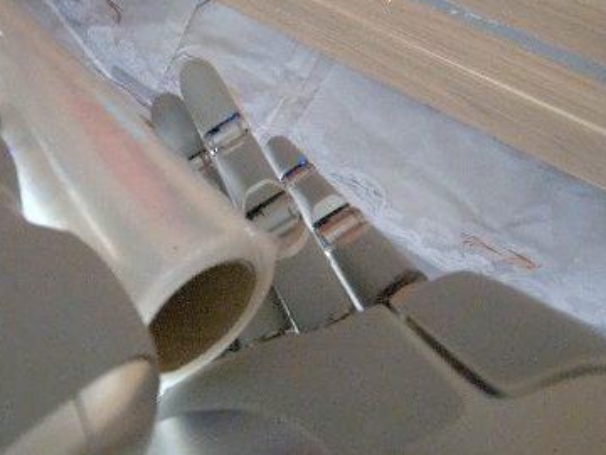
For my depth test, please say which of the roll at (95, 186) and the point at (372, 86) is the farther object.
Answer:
the point at (372, 86)
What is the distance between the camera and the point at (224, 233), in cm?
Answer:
approximately 7.5 centimetres
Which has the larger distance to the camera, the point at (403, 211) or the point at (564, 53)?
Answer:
the point at (403, 211)
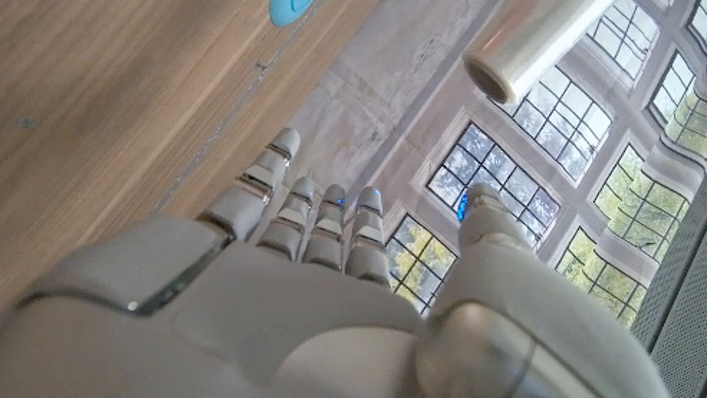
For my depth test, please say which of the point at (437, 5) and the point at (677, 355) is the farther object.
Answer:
the point at (677, 355)
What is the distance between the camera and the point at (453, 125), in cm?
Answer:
approximately 67.5 centimetres
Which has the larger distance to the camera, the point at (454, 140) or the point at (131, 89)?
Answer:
the point at (454, 140)
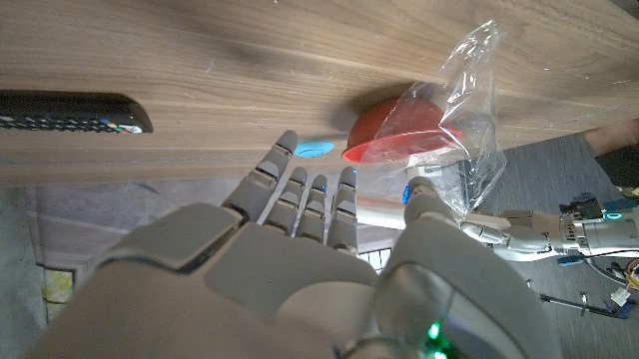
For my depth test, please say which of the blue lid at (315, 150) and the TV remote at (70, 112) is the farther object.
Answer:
the blue lid
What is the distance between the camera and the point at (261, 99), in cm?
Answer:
approximately 24.8 centimetres
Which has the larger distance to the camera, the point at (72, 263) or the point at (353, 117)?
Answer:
the point at (72, 263)
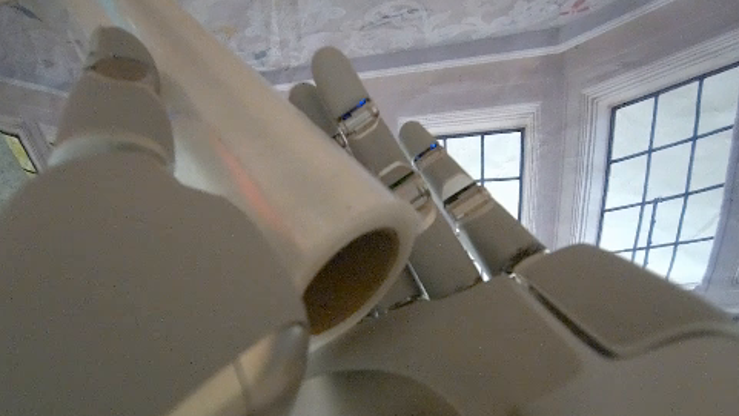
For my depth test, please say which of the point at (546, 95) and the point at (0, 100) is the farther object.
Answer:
the point at (0, 100)
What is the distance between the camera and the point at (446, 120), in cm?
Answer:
approximately 51.9 centimetres
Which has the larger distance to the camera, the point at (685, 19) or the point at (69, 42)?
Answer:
the point at (69, 42)
